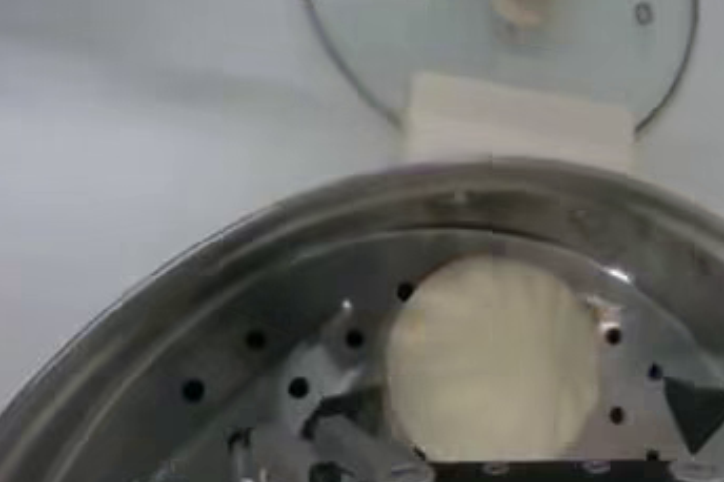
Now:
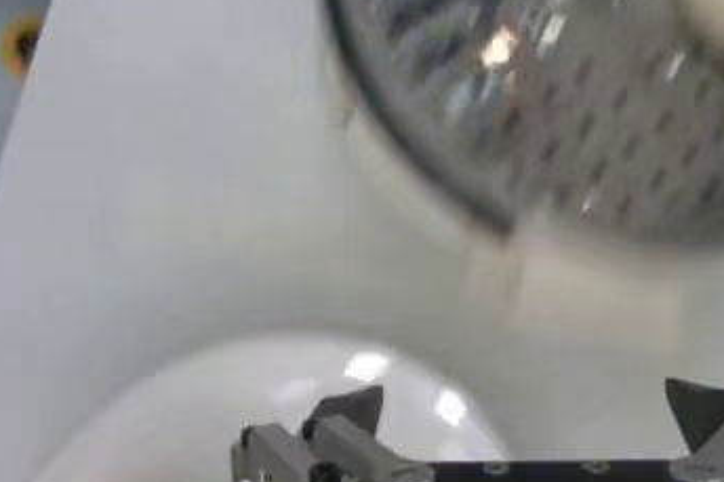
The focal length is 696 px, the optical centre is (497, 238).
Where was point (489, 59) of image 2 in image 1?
out of view
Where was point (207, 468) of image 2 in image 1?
out of view
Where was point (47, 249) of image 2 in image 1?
out of view
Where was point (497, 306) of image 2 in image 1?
out of view
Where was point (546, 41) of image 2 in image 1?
out of view
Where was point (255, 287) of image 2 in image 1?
out of view
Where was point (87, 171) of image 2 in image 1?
out of view
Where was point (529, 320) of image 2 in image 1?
out of view
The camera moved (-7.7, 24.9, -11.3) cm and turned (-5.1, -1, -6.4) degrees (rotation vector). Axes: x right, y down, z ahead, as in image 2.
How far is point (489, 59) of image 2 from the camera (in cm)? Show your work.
In image 1: out of view, so can't triangulate
Estimated depth ≈ 33.7 cm
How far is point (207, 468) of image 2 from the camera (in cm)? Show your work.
In image 1: out of view, so can't triangulate
Estimated depth ≈ 41.5 cm
